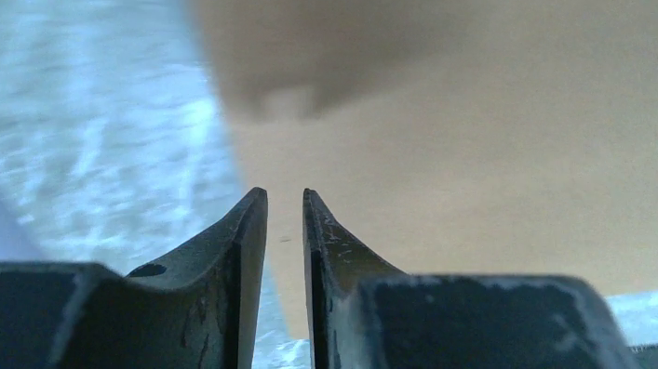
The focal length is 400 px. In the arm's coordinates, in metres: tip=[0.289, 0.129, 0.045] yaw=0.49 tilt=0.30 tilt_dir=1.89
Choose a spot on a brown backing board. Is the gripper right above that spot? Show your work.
Brown backing board: at (452, 59)
Spot straight below the gripper: (282, 138)
Error right in the image ≈ 0.070 m
Error up in the image ≈ 0.038 m
Image right, in the arm's axes = (cos(yaw), sin(yaw)) = (cos(0.49), sin(0.49)) = (0.882, 0.471)
Image up, in the arm's axes = (-sin(yaw), cos(yaw)) = (-0.471, 0.882)
Move = error right · image right + error up · image up = 0.070 · (0.882, 0.471) + 0.038 · (-0.471, 0.882) = (0.044, 0.066) m
New position = tip + move = (0.289, 0.129) + (0.044, 0.066) = (0.333, 0.195) m
Length of the move = √(0.044² + 0.066²) = 0.079 m
Lined up (within 0.02 m)? 0.079 ≥ 0.02, so no
